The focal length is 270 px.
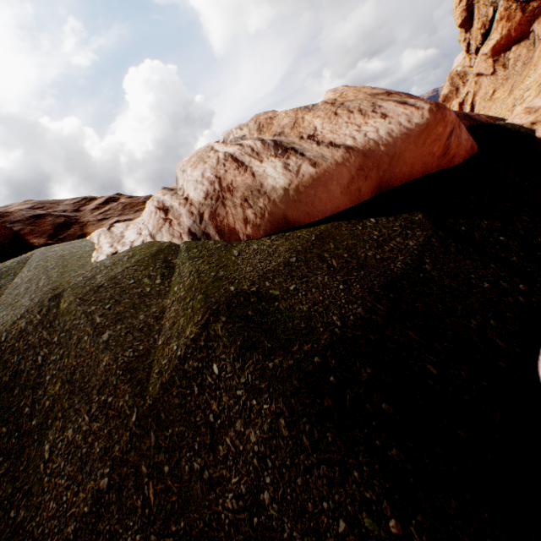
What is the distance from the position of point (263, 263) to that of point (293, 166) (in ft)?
6.62

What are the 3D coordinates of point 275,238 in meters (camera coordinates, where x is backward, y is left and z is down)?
(-4.04, -0.08, -0.47)

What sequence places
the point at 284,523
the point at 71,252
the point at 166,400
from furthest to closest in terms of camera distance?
the point at 71,252 > the point at 166,400 > the point at 284,523

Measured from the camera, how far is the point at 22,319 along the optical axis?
3.86 metres

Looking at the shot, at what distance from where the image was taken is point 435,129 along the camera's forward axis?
15.0 ft

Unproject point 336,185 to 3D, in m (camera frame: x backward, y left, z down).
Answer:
(-4.33, -1.05, -1.36)

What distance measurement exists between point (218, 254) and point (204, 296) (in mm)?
827

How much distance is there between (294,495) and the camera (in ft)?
7.25

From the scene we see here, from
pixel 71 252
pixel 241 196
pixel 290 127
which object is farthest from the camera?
pixel 290 127

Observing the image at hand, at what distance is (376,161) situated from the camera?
4.45 meters

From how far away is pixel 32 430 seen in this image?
9.96ft

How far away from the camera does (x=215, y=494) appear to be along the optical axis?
231cm

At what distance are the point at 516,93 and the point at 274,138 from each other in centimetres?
3506

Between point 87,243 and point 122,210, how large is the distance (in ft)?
8.28

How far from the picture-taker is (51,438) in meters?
2.93

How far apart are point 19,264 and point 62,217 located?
2.54 m

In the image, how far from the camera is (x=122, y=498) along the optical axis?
2475mm

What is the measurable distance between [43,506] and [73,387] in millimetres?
1067

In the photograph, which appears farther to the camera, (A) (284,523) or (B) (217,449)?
(B) (217,449)

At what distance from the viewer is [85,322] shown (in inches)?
139

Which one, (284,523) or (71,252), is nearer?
(284,523)

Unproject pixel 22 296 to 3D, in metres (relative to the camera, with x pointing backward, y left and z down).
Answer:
(-4.30, 3.95, 0.41)
